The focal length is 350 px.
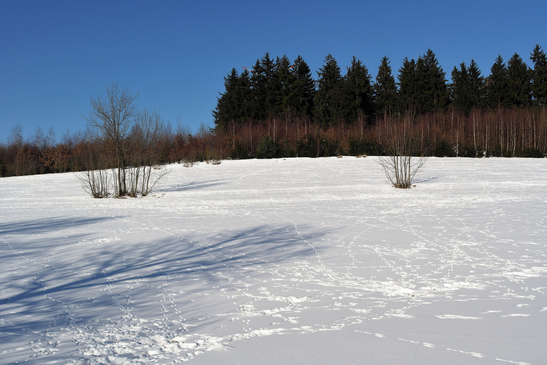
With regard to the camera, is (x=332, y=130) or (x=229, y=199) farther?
(x=332, y=130)

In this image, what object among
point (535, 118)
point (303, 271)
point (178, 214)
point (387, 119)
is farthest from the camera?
point (535, 118)

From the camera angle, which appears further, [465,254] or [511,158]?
[511,158]

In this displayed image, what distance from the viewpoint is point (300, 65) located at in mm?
50781

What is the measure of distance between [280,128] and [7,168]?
106 feet

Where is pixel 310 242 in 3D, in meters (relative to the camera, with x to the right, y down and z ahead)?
(0.78, 1.28, 7.53)

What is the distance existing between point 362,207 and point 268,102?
39.0 m

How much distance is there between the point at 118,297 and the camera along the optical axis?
4598 millimetres

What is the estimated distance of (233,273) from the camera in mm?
5574

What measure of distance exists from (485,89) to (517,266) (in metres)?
51.9

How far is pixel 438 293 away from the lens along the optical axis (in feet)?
15.0

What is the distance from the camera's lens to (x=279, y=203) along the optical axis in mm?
13906

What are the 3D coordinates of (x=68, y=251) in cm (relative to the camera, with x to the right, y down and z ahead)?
(-404, 136, 693)

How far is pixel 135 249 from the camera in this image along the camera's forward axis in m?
7.11

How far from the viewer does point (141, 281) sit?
524 centimetres

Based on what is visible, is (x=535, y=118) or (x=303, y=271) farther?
(x=535, y=118)

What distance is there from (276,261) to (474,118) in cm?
4288

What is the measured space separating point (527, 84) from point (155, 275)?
181 feet

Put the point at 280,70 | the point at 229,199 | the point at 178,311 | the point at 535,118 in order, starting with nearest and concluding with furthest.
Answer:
the point at 178,311
the point at 229,199
the point at 535,118
the point at 280,70

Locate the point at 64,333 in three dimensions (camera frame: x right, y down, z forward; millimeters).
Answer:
(-2156, 1557, 3631)

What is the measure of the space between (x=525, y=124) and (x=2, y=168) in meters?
60.7

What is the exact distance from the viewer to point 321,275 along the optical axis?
17.7 feet

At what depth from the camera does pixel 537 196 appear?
14062 mm
